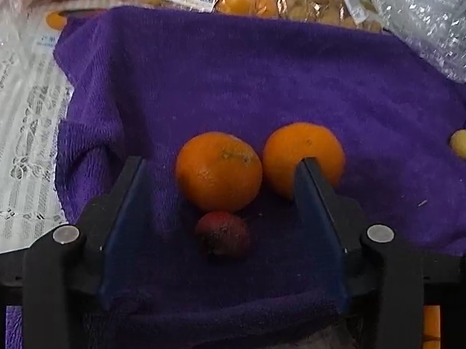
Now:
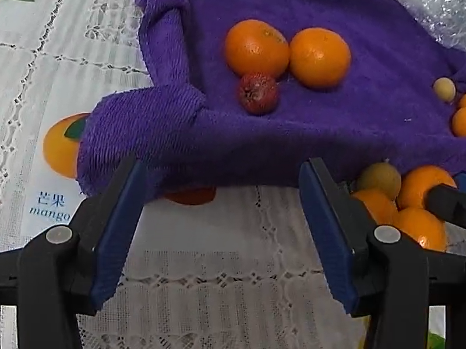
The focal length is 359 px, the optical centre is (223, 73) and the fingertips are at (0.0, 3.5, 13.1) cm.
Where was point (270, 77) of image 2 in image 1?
[235, 217]
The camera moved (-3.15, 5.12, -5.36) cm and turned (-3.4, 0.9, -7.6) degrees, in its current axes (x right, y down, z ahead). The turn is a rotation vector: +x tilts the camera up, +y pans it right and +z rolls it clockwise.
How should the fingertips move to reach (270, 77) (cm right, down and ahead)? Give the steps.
Match in image 1: (235, 217)
Lens distortion: small
With the camera's turn undone = (235, 217) rotated by (3.4, -0.9, 7.6) degrees = (212, 193)
Disparity in y = 193 - 77 = 116 px
Pixels from centre = 193 - 73 = 120 px
Depth = (focal length · move down - pixels from centre · move ahead) / disparity = (359 · 5.12 - 120 · (-5.36)) / 116 = (1838.08 - (-643.2)) / 116 = 2481.28 / 116 = 21.4 cm
Right of the camera = (x - centre x) · depth / focal length = (270 - 223) · 21.4 / 359 = 2.8 cm
Down from the camera = (y - centre y) · depth / focal length = (77 - 73) · 21.4 / 359 = 0.2 cm
From the fingertips = (right, down, depth) - fingertips = (2.8, 0.2, 21.4) - (0.0, 3.5, 13.1) = (2.8, -3.3, 8.3) cm
Between the fingers? no
